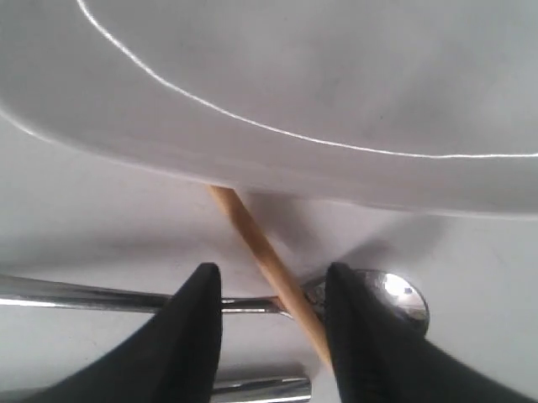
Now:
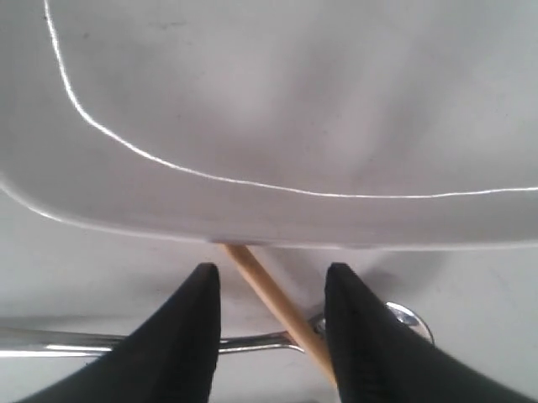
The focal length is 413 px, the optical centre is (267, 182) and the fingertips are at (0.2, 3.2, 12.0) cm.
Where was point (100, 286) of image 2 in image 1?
[89, 232]
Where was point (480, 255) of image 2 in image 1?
[481, 225]
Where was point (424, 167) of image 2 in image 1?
[435, 129]
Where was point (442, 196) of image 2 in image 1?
[447, 158]
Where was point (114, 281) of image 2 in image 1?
[104, 227]
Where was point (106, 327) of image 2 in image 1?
[91, 275]
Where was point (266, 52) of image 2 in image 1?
out of view
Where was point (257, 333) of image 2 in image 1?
[247, 294]
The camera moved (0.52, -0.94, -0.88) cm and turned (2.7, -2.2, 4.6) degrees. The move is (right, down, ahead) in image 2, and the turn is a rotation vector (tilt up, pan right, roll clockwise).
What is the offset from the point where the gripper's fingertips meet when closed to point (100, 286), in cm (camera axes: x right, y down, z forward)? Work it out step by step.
Match in image 1: (89, 232)
Lens distortion: small
Corrected for the turn = (89, 232) rotated by (-2.7, 2.2, -4.6) degrees = (112, 264)
Shift in y = 264 - 286 = -22 px
Pixels from centre = 264 - 182 = 82 px
Depth = (focal length * move down - pixels from centre * move ahead) / shift = (413 * (-0.94) - 82 * (-0.88)) / (-22) = (-388.22 - (-72.16)) / (-22) = -316.06 / (-22) = 14.4 cm
Right of the camera = (x - centre x) * depth / focal length = (100 - 267) * 14.4 / 413 = -5.8 cm
Down from the camera = (y - centre y) * depth / focal length = (286 - 182) * 14.4 / 413 = 3.6 cm
Offset = (right, down, depth) - fingertips = (-5.8, 3.6, 14.4) - (0.2, 3.2, 12.0) = (-6.0, 0.4, 2.4) cm
Would the fingertips close on that exact spot? no
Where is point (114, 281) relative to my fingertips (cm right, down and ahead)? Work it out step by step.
Match in image 1: (104, 227)
Lens distortion: small
Corrected for the turn = (104, 227) rotated by (-2.7, 2.2, -4.6) degrees = (126, 258)
Shift in y = 258 - 281 = -23 px
Pixels from centre = 258 - 182 = 76 px
Depth = (focal length * move down - pixels from centre * move ahead) / shift = (413 * (-0.94) - 76 * (-0.88)) / (-23) = (-388.22 - (-66.88)) / (-23) = -321.34 / (-23) = 14.0 cm
Right of the camera = (x - centre x) * depth / focal length = (114 - 267) * 14.0 / 413 = -5.2 cm
Down from the camera = (y - centre y) * depth / focal length = (281 - 182) * 14.0 / 413 = 3.4 cm
Offset = (right, down, depth) - fingertips = (-5.2, 3.4, 14.0) - (0.2, 3.2, 12.0) = (-5.4, 0.2, 2.0) cm
Would the fingertips close on that exact spot? no
